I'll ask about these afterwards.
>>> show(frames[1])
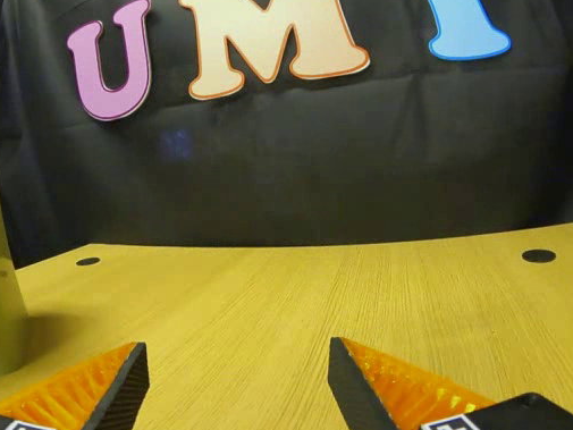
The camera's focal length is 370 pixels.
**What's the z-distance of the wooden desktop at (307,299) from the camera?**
0.475 m.

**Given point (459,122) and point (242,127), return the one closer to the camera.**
Point (459,122).

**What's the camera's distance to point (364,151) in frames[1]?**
0.651 m.

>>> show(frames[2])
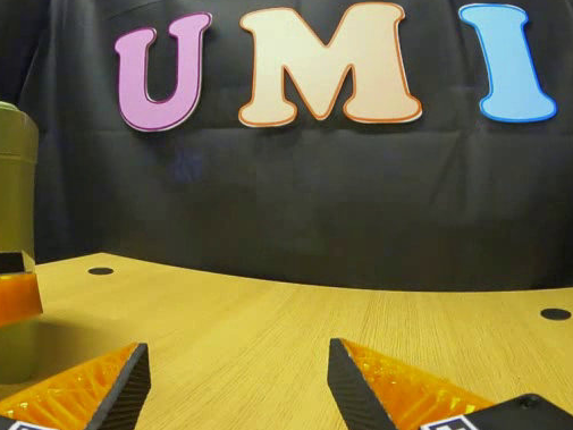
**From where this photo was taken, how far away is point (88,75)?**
0.829 m.

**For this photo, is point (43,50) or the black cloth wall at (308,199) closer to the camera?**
The black cloth wall at (308,199).

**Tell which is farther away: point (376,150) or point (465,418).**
Point (376,150).

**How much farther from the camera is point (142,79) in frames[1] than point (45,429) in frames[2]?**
0.669 m.

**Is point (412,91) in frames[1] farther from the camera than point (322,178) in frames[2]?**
No.

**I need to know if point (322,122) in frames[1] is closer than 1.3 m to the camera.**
Yes.

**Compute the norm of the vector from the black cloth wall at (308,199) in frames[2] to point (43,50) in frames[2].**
1.020 m.

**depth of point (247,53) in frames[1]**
0.654 m.

